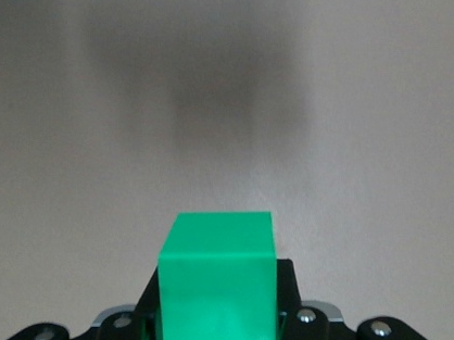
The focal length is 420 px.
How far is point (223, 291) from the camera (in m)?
0.13
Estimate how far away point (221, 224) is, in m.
0.15
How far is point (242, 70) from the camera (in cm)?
27.7
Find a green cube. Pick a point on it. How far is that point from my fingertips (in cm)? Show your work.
Where the fingertips would meet: at (224, 282), depth ~ 16.4 cm
Green cube: at (217, 259), depth ~ 12.6 cm
Forward = object depth - fingertip depth = 12.6 - 16.4 = -3.8 cm
Right of the fingertips ~ 0.0 cm
Down from the fingertips ~ -2.1 cm
Straight-line distance = sqrt(forward**2 + right**2 + down**2) = sqrt((-3.8)**2 + 0.0**2 + (-2.1)**2) = 4.3 cm
